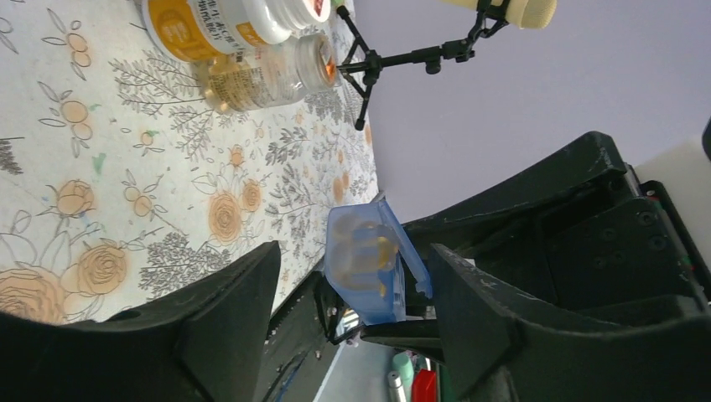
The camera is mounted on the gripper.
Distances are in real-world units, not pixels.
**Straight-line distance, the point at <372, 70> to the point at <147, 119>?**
37.5 centimeters

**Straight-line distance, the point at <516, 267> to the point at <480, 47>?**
60.2 centimeters

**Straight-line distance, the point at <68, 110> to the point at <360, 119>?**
47.5 centimeters

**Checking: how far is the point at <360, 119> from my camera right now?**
61.8 centimeters

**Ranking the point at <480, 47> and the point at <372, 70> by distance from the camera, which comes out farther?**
the point at <480, 47>

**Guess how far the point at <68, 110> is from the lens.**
17.8 centimeters

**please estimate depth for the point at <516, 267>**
18.6 centimeters

